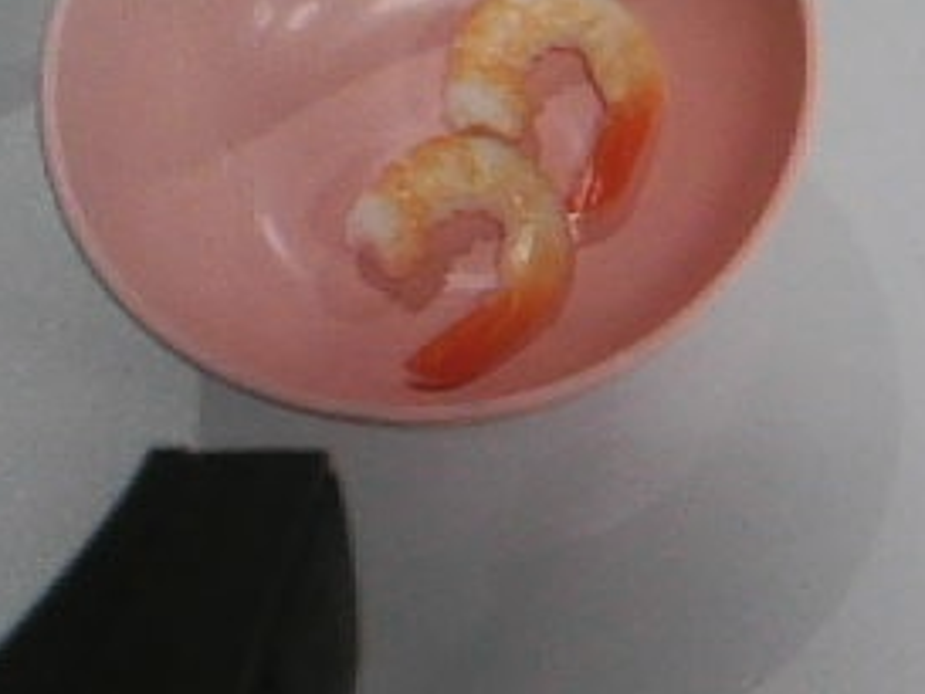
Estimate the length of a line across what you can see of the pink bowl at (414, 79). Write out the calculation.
True size ~ 13.2 cm
Edge pixels: (42, 79), (811, 79)
Size in pixels = 811 - 42 = 769 px
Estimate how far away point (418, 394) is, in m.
0.308
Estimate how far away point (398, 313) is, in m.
0.322
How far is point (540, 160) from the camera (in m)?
0.337
